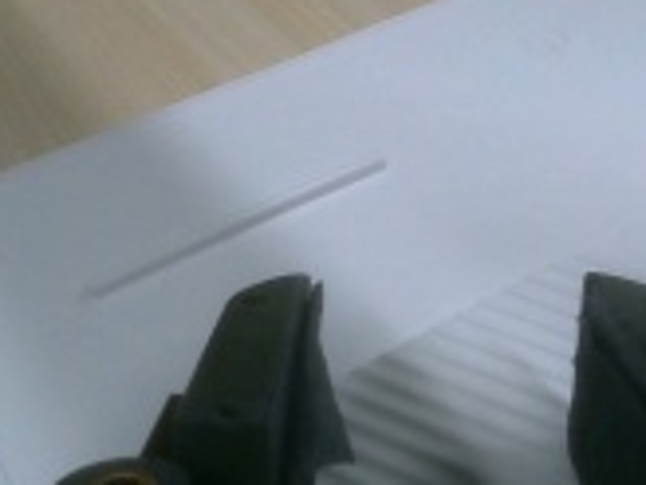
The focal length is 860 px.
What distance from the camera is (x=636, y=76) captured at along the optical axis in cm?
16.8

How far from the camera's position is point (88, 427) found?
12.3 cm

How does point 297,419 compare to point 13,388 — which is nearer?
point 297,419

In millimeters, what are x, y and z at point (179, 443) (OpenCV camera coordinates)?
(-12, 17, 70)

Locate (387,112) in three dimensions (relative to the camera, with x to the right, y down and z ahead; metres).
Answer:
(0.013, -0.025, 0.166)

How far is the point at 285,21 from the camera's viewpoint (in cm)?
21.2

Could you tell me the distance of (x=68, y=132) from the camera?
0.190 m

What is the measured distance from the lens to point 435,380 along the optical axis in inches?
4.54

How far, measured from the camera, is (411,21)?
18.7 cm

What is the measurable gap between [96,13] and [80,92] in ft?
0.101

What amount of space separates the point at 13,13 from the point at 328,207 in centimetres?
11.7

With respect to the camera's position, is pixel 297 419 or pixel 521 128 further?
pixel 521 128

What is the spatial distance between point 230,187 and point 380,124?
0.103 ft

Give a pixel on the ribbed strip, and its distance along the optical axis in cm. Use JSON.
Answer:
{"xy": [462, 451], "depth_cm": 10.8}

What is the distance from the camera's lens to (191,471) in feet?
0.230

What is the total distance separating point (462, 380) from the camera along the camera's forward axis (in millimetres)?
115

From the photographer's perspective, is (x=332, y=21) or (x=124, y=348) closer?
(x=124, y=348)

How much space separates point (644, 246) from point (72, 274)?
94 mm
